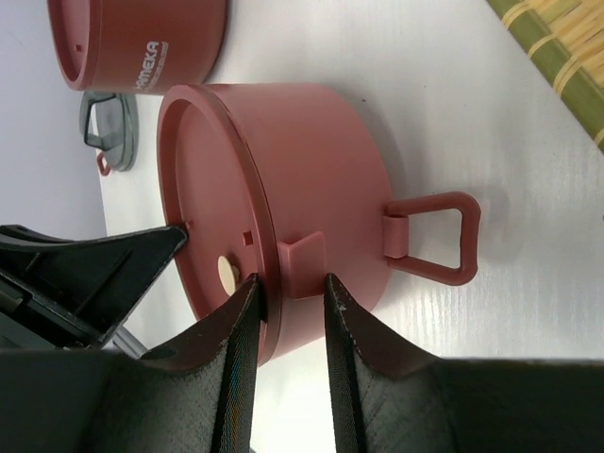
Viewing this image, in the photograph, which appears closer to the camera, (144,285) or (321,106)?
(321,106)

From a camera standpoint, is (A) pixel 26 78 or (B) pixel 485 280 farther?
(A) pixel 26 78

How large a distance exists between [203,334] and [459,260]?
12.7cm

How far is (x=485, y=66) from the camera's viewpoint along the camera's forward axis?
149 millimetres

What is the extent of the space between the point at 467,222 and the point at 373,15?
115mm

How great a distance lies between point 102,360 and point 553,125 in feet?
0.52

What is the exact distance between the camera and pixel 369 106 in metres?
0.20

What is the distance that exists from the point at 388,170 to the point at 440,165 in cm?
2.9

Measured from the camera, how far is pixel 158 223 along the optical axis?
46.5 centimetres

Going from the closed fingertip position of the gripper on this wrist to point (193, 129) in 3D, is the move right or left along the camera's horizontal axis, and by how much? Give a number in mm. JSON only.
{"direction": "left", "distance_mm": 53}

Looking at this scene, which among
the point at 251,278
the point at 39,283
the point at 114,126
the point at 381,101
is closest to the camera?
the point at 251,278

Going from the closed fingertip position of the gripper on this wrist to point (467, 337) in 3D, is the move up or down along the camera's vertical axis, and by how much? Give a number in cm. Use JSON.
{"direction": "down", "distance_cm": 3.0}

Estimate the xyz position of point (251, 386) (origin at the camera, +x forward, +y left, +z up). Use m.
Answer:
(0.098, 0.013, -0.042)

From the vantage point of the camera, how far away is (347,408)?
75 millimetres

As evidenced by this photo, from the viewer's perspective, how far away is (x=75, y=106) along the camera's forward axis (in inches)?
27.02

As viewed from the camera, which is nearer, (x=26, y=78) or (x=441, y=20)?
(x=441, y=20)

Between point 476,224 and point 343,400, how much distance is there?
103 mm

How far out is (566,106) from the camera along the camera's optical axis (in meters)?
0.12

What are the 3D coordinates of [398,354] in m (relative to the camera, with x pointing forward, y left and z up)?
(0.075, -0.020, -0.025)

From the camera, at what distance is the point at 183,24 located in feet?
0.84

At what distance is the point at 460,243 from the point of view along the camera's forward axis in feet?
0.52

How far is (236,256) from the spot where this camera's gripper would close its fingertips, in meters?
0.04

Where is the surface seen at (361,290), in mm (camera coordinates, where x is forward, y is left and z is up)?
(167, -27, -27)

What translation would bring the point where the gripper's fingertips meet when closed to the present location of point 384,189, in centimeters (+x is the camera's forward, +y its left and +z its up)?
(1.4, -4.0, 3.8)

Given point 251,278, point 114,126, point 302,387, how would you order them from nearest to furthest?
point 251,278 < point 302,387 < point 114,126

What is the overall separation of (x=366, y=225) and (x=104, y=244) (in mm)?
170

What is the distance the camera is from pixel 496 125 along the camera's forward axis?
149 mm
